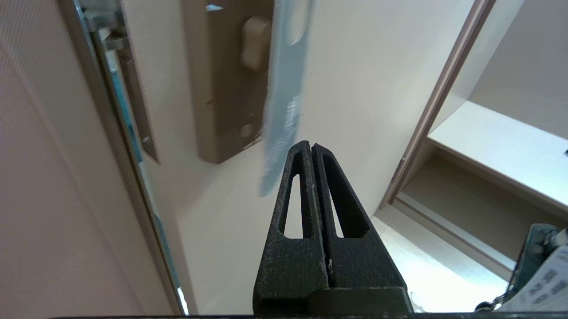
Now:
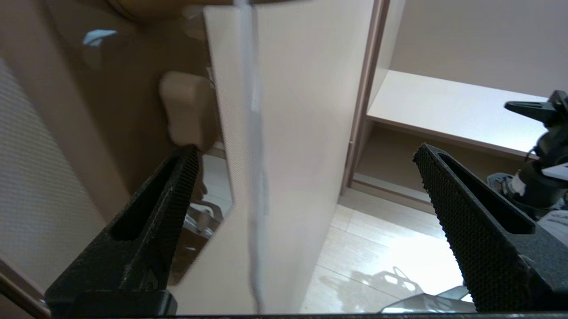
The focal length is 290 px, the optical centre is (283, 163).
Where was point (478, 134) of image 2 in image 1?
[545, 187]
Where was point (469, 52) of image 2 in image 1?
[564, 102]
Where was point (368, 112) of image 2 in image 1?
[429, 135]
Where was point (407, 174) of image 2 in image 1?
[454, 209]
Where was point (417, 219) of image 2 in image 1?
[451, 256]
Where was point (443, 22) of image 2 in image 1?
[541, 64]
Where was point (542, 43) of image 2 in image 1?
out of view
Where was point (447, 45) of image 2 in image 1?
[539, 90]
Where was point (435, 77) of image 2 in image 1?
[515, 120]
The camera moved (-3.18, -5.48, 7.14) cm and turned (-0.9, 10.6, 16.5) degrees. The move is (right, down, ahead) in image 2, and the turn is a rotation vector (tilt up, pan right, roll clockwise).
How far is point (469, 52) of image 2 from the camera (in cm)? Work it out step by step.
In image 1: (564, 102)
Lens distortion: small
With the camera's turn undone = (564, 102) rotated by (0.9, -10.6, -16.5) degrees = (452, 45)
Parallax in x = 452 - 469 = -17 px
Pixels from centre = 452 - 283 = 169 px
Depth = (focal length * move right - pixels from centre * move ahead) / parallax = (290 * (-3.18) - 169 * 7.14) / (-17) = (-922.2 - 1206.66) / (-17) = -2128.86 / (-17) = 125.2 cm
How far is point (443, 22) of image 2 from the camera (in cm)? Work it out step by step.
In image 1: (541, 64)
Lens distortion: small
With the camera's turn undone = (541, 64) rotated by (0.9, -10.6, -16.5) degrees = (427, 17)
Parallax in x = 427 - 443 = -16 px
Pixels from centre = 427 - 283 = 144 px
Depth = (focal length * move right - pixels from centre * move ahead) / parallax = (290 * (-3.18) - 144 * 7.14) / (-16) = (-922.2 - 1028.16) / (-16) = -1950.36 / (-16) = 121.9 cm
